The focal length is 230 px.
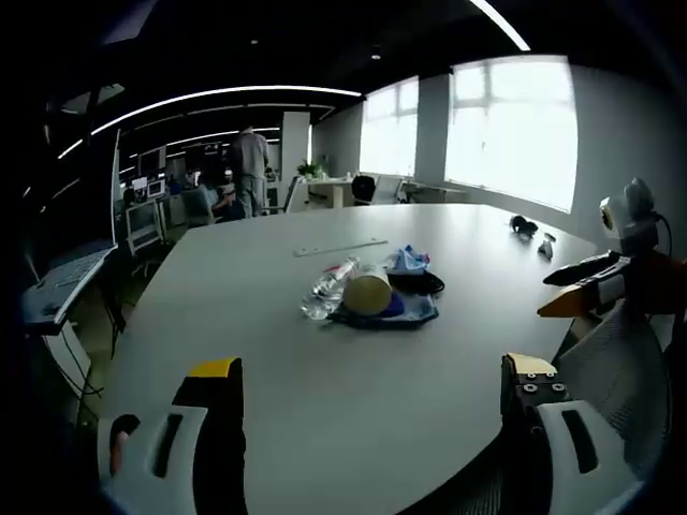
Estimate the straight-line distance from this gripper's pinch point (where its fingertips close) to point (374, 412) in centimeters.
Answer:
13.8

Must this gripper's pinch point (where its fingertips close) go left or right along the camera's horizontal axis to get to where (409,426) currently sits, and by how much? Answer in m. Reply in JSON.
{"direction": "right", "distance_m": 0.049}

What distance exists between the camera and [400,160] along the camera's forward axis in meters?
3.589

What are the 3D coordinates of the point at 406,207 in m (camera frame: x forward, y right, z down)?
(1.327, 0.247, -0.336)

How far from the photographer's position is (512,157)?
1957mm

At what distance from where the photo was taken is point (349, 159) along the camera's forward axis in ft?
16.067

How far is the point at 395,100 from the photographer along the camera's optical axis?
3.296m

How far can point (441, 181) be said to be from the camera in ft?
9.542

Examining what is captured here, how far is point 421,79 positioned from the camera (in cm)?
261.7

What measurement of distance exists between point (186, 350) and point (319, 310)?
0.758ft

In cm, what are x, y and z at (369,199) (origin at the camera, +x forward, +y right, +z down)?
(264.5, 5.3, -76.9)

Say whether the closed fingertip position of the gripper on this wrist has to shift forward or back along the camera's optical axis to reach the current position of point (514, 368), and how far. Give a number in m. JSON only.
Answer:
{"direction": "back", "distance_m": 0.046}

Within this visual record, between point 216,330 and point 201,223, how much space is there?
2.282 m

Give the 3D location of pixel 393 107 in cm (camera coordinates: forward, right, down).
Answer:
(338.7, 50.7, -281.4)

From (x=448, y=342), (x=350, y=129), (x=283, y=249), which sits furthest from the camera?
(x=350, y=129)

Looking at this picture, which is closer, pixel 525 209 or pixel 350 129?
pixel 525 209

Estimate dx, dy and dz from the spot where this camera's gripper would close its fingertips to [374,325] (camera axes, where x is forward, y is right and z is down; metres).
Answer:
(0.218, 0.016, 0.046)

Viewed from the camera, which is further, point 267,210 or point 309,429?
point 267,210

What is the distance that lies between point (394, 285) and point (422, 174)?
126.13 inches

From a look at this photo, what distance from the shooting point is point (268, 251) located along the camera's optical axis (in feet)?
2.006

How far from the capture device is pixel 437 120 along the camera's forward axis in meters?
2.663

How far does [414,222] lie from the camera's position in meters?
0.988

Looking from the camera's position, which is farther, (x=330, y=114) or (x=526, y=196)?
(x=330, y=114)

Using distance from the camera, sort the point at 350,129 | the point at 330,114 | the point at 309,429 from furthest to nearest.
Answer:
the point at 330,114 → the point at 350,129 → the point at 309,429

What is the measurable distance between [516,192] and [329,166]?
5005 millimetres

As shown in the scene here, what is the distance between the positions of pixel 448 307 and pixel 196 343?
1.434 feet

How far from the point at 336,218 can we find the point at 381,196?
1.856m
